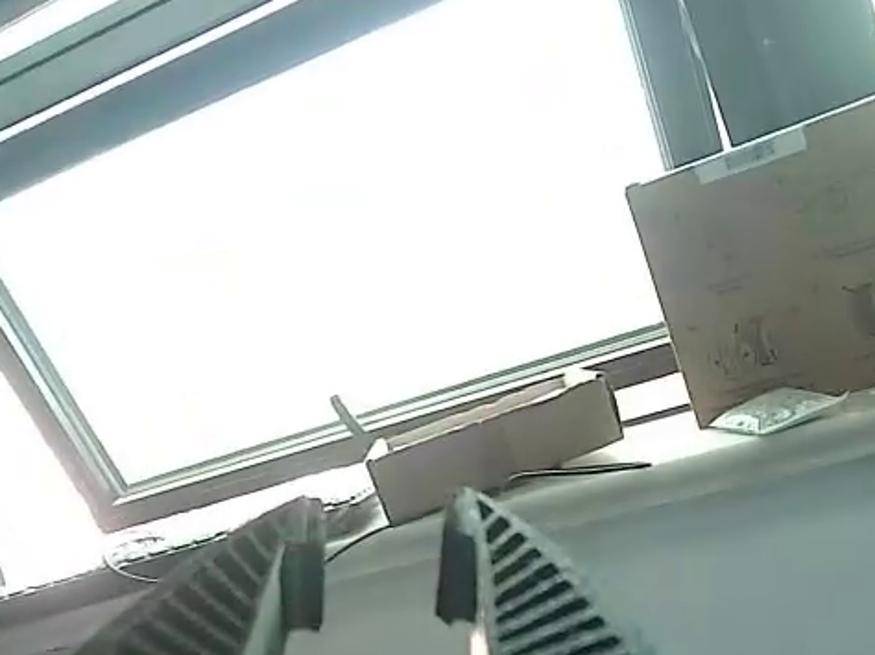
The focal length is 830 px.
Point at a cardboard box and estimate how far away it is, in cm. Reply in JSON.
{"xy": [807, 275], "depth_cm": 57.2}
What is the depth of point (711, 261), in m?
0.590
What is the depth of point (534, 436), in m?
0.642
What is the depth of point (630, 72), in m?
0.783
